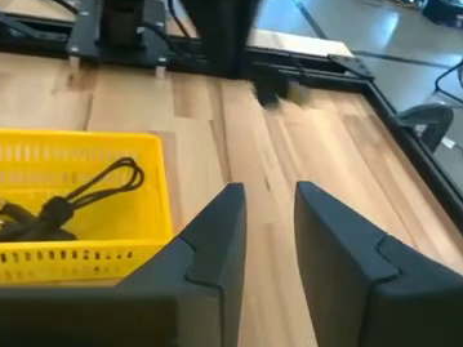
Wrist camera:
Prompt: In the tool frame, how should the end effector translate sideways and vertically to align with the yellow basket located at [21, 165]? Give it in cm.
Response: left 18.4 centimetres, then down 9.3 centimetres

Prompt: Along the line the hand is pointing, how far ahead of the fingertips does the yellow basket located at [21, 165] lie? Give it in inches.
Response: 8.3 inches

